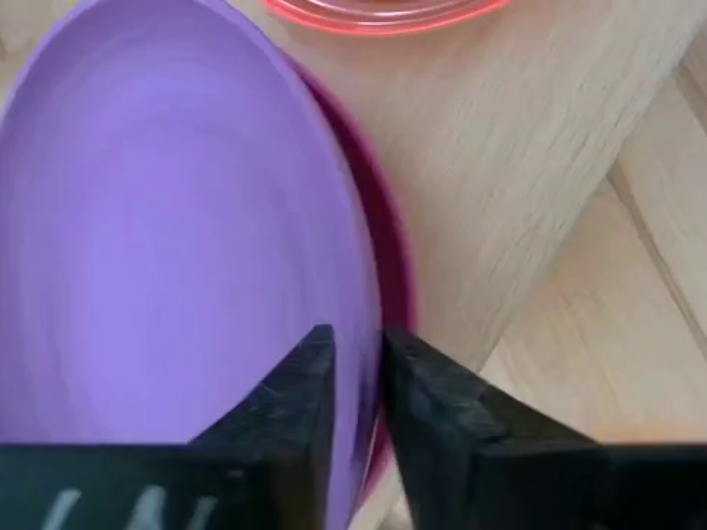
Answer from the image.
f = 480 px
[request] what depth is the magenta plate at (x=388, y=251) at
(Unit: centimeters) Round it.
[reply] Maybe 15 centimeters.
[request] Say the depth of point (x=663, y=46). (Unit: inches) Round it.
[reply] Roughly 5 inches from the viewpoint.
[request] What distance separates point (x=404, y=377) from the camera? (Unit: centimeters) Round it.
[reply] 9 centimeters or so.
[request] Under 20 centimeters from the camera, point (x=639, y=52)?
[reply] Yes.
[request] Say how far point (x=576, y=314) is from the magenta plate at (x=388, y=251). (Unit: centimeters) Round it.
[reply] They're about 17 centimeters apart.
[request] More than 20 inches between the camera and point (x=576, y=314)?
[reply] No.
